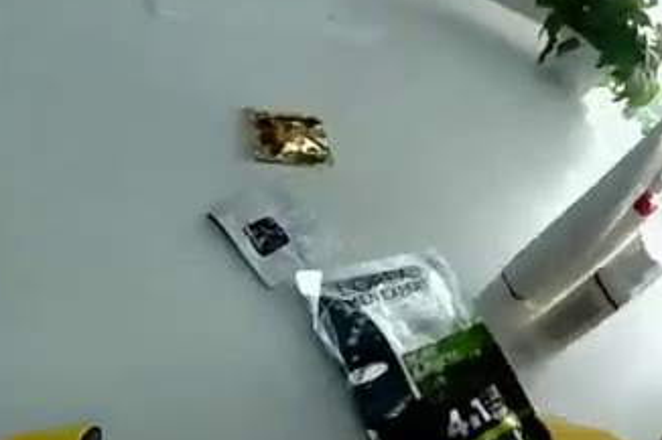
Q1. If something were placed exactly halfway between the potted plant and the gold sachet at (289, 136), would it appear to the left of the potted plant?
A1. yes

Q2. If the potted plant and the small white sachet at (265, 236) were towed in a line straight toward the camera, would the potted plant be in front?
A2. no

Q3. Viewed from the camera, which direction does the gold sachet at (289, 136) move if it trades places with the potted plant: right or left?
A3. right

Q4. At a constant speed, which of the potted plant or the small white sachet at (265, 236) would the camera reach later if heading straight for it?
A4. the potted plant

